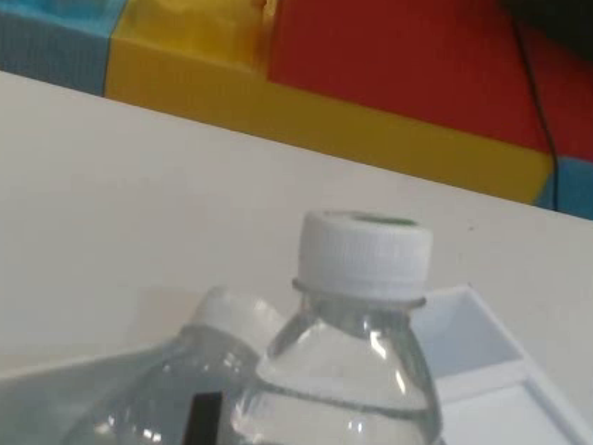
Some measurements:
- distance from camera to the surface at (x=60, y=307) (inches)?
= 15.3
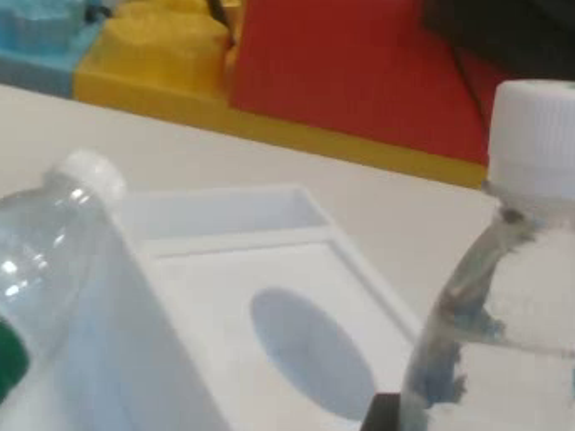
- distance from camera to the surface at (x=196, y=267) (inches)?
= 17.6
